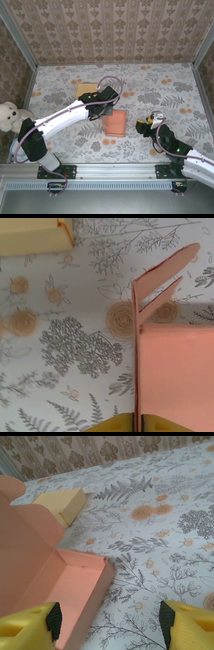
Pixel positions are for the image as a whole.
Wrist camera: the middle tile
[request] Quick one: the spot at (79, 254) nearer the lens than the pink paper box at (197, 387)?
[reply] no
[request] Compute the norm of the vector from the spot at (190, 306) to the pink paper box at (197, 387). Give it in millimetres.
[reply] approx. 84 mm
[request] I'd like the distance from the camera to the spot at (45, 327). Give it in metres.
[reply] approx. 0.261 m
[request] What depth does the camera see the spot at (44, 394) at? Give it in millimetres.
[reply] approx. 252 mm
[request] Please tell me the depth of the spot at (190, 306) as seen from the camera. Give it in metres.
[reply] approx. 0.251 m
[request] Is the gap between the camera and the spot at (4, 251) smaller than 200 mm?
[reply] no
